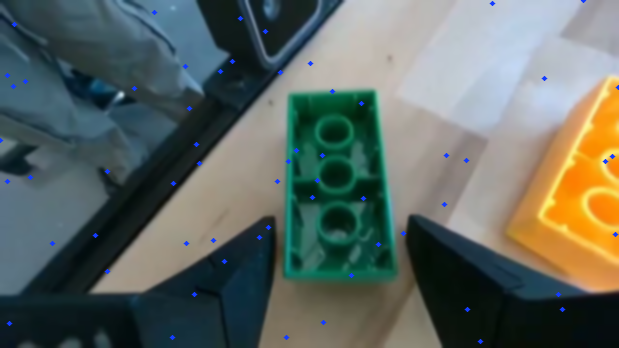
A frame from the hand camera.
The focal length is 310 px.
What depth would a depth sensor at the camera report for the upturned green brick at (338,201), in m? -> Around 0.105 m.
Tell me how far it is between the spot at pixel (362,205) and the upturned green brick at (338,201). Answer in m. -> Around 0.009 m.
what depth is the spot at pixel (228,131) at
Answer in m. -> Around 0.134 m.
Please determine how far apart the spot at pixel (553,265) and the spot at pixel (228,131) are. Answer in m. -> Around 0.130 m.
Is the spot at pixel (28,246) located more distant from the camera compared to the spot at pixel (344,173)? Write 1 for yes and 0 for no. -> 1
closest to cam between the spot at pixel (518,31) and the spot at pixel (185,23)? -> The spot at pixel (518,31).
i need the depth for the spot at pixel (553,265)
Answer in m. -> Around 0.104 m.
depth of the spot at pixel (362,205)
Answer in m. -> Around 0.107 m.
